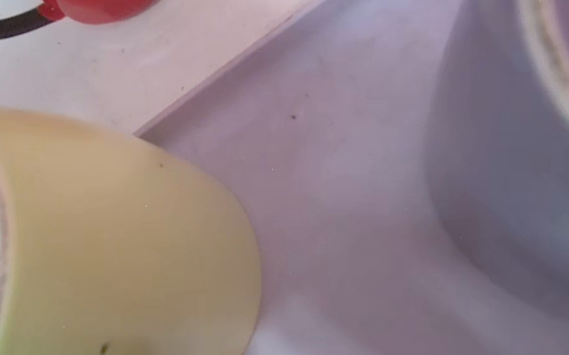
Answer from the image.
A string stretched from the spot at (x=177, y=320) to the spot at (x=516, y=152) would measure three inches.
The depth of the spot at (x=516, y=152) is three inches.
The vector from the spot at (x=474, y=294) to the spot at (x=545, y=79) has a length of four inches.
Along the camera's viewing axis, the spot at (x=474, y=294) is five inches out.
